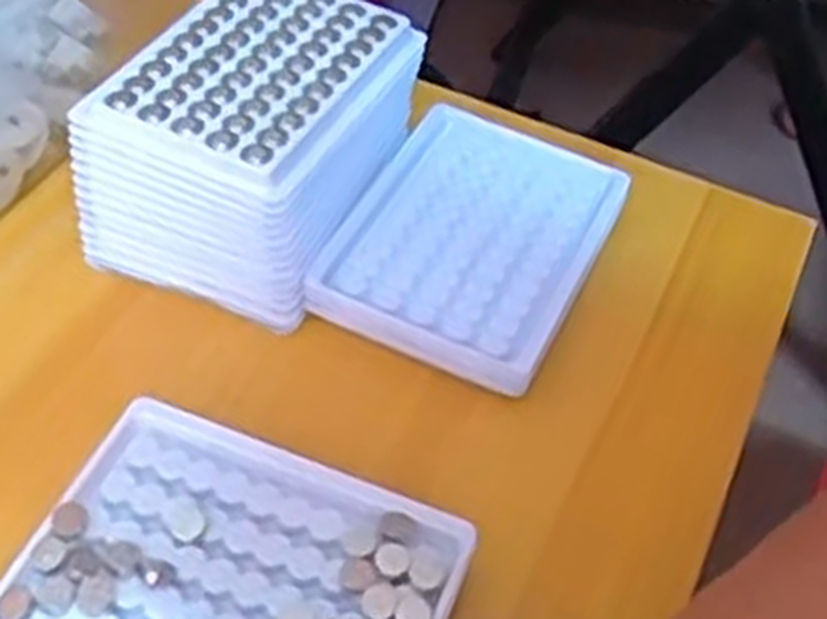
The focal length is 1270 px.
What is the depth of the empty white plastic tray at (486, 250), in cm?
53.8
